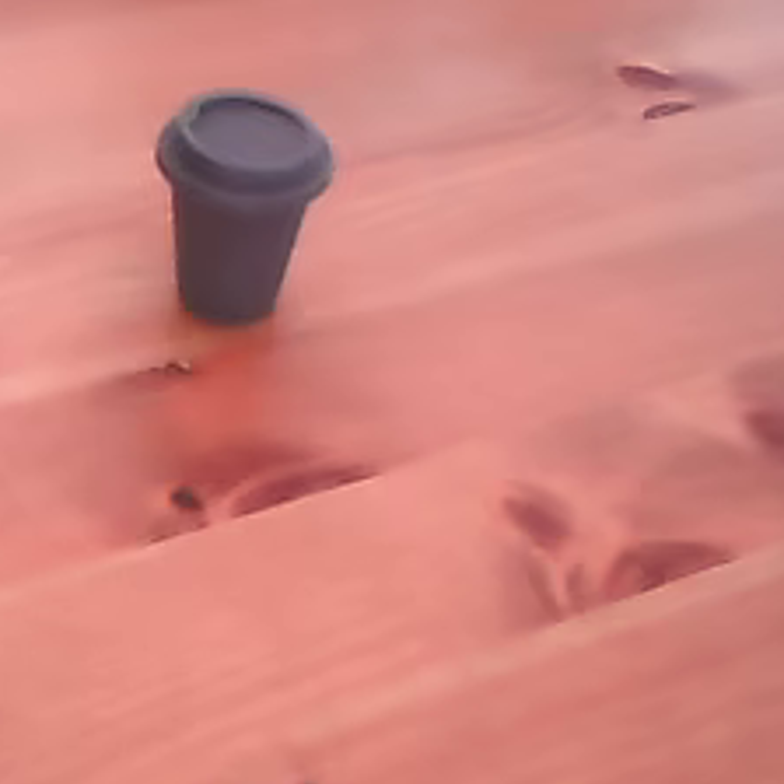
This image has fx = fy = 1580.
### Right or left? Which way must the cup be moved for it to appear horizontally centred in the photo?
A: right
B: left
A

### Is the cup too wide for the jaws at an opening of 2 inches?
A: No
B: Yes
A

